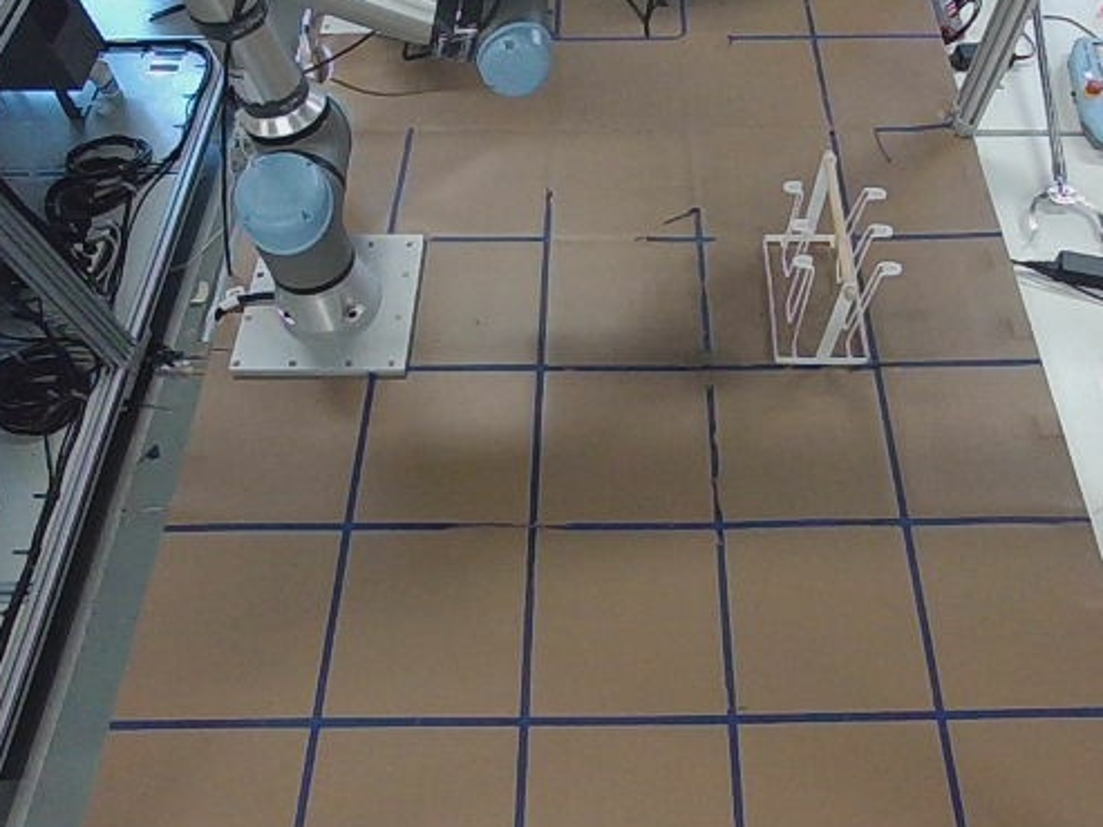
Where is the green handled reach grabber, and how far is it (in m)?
(1059, 191), 1.416 m
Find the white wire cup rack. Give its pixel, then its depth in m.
(819, 296), 1.228 m
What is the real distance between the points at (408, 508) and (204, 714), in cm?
32.6
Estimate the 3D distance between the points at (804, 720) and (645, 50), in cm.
117.7
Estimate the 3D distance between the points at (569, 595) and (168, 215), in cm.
180.7
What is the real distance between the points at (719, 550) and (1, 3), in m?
1.706
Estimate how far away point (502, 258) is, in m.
1.280
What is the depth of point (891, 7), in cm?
157.0
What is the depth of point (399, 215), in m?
1.319
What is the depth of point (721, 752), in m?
0.928
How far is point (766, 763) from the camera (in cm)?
91.9
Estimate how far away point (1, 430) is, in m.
1.870
